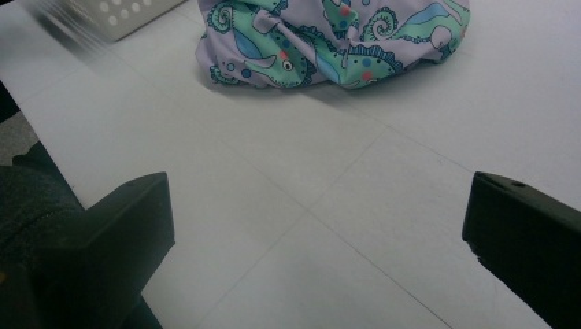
The estimated depth of the cloth near 329,41 from the camera is 246 millimetres.
The estimated depth of pixel 287,228 from the camera is 194 millimetres.
The estimated depth of pixel 530,273 from the camera is 74 millimetres.
The estimated depth of pixel 204,237 from the camera is 198 millimetres.
